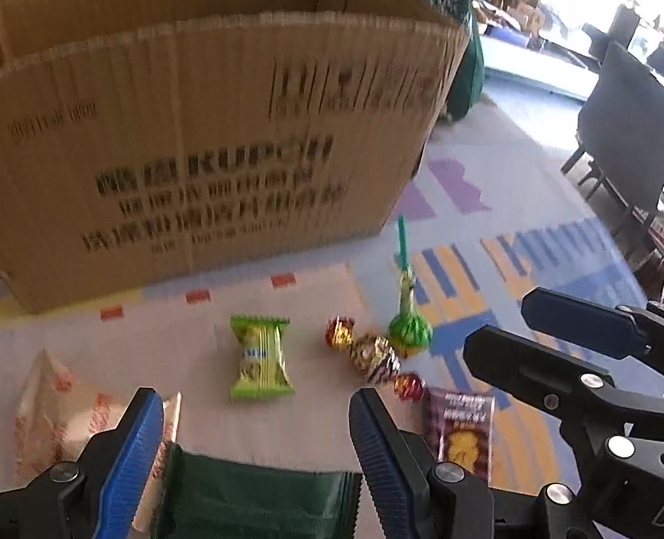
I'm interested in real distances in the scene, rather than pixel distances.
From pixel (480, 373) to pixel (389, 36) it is 12.3 centimetres.
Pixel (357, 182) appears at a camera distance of 20.4 centimetres.
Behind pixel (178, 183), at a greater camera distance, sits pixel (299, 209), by 5.1 centimetres.
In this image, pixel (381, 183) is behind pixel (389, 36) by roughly 8.0 centimetres.
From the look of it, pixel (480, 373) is 12.0 centimetres from the camera.
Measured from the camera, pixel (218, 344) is 19.6 centimetres away.
